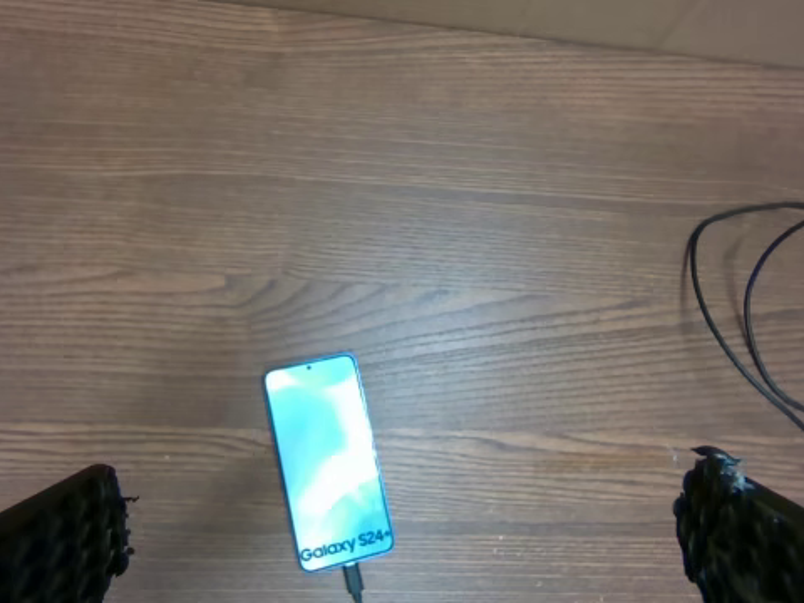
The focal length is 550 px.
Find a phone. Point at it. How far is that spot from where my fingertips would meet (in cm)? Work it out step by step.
Where the fingertips would meet: pixel (381, 495), depth ≈ 9.5 cm
Phone: pixel (315, 402), depth ≈ 43.3 cm
Ahead = object depth − fingertip depth = 43.3 − 9.5 = 33.8 cm
Right of the fingertips ≈ -5.6 cm
Down from the fingertips ≈ 4.6 cm
Straight-line distance = √(ahead² + right² + down²) = √(33.8² + (-5.6)² + 4.6²) = 34.6 cm
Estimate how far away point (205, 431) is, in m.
0.427
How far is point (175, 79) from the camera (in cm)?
47.5
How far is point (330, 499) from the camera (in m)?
0.422
